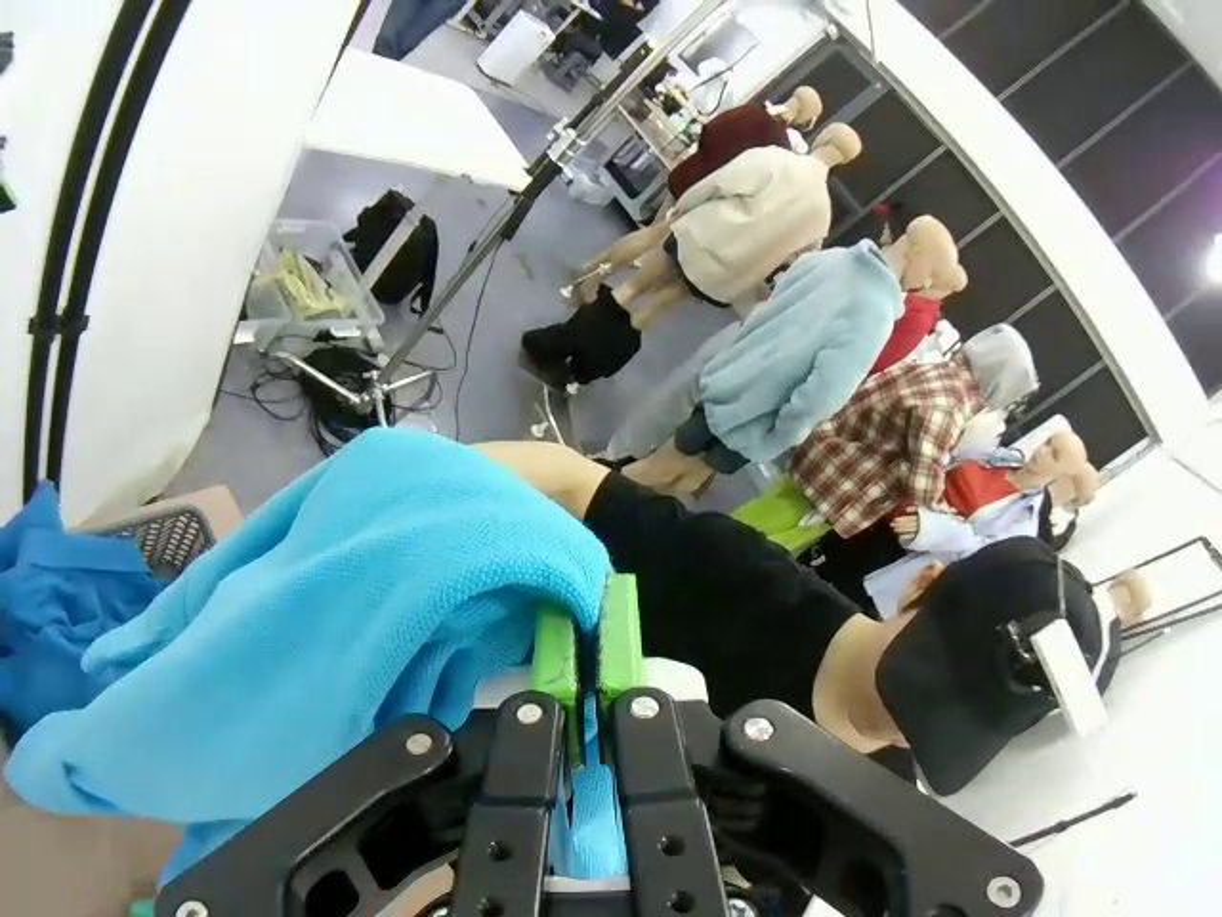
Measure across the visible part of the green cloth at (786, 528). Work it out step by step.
True size ≈ 23.0 cm
Edges: (760, 495), (803, 549)
Size in the image = √((803 − 760)² + (549 − 495)²) = 69 px
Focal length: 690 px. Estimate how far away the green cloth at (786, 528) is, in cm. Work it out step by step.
Distance = focal length × true size ÷ size in the image = 690 × 23.0 ÷ 69 = 230.0 cm
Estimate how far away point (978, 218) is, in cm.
439.5
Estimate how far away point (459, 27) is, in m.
4.681
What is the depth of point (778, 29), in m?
4.800
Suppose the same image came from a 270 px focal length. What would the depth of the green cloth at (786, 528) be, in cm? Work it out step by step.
Distance = focal length × true size ÷ size in the image = 270 × 23.0 ÷ 69 = 90.0 cm
